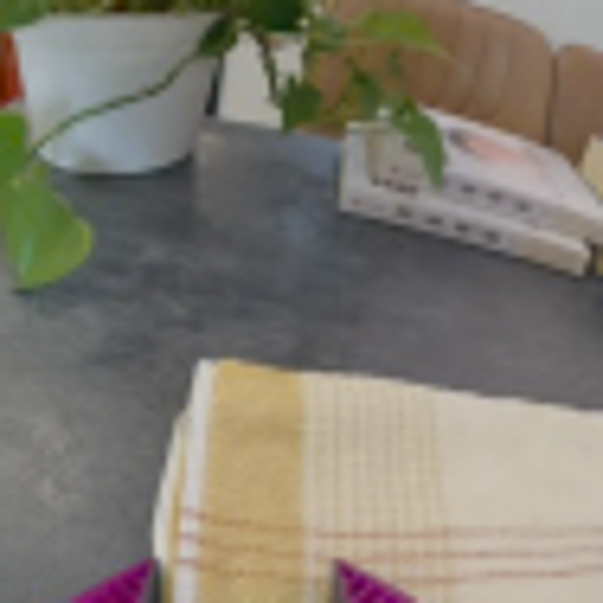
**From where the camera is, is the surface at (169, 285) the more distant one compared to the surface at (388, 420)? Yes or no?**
Yes

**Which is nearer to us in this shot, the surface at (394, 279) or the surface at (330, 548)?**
The surface at (330, 548)

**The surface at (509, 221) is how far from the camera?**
Approx. 420 millimetres

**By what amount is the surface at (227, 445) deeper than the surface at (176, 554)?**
Approx. 39 millimetres

